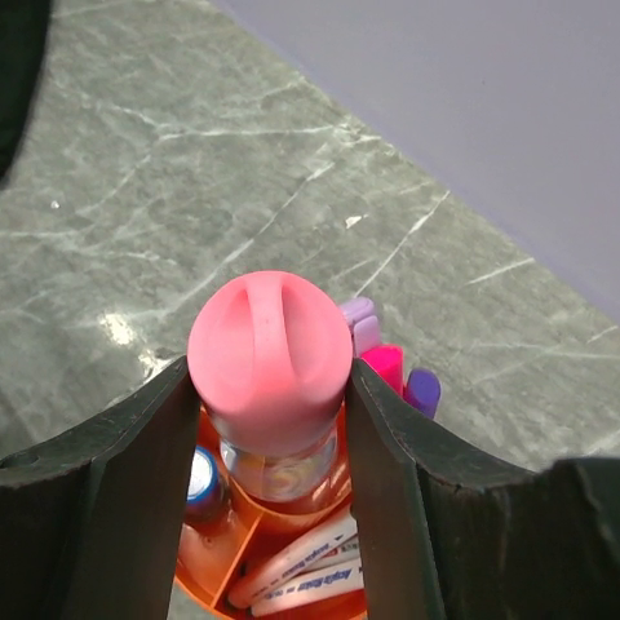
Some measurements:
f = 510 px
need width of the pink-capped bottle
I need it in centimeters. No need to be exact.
4cm
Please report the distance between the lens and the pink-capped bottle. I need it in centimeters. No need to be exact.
11cm
